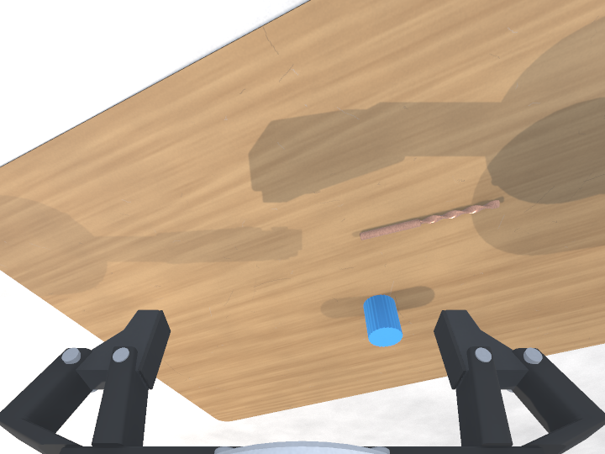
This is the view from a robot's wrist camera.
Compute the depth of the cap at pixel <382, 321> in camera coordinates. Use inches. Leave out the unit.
7.2

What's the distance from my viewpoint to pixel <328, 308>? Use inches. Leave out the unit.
8.0

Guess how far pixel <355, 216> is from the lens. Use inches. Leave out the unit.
6.3

